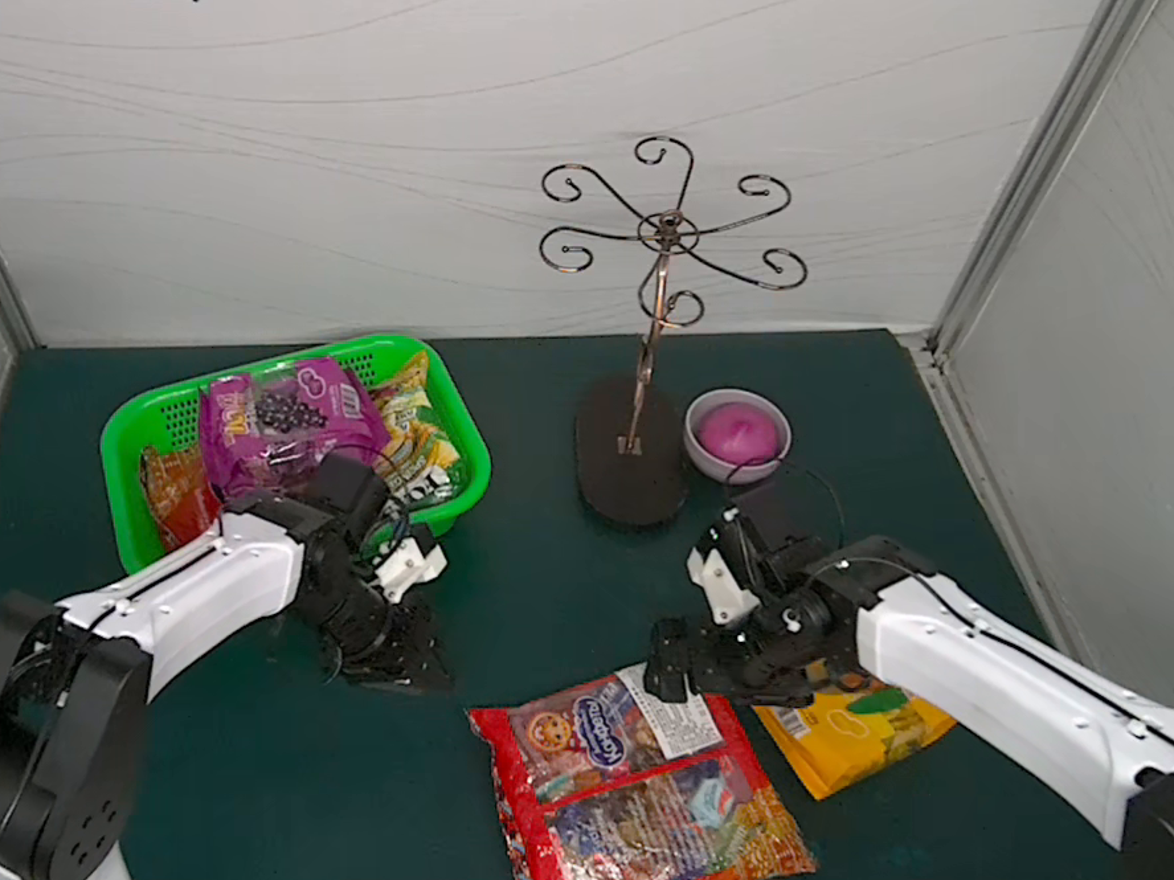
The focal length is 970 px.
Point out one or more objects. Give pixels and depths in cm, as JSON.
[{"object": "green plastic basket", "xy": [178, 421], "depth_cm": 107.9}, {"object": "black metal mug tree", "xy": [634, 446], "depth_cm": 110.9}]
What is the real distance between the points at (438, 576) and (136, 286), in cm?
57.3
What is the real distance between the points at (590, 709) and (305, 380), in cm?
45.7
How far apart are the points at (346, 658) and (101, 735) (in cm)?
32.7
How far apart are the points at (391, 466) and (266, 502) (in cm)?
35.0
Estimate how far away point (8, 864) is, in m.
0.476
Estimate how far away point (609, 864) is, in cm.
79.4
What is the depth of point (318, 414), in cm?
103.1
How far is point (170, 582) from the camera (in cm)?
56.3
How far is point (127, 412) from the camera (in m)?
1.045
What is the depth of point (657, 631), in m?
0.795
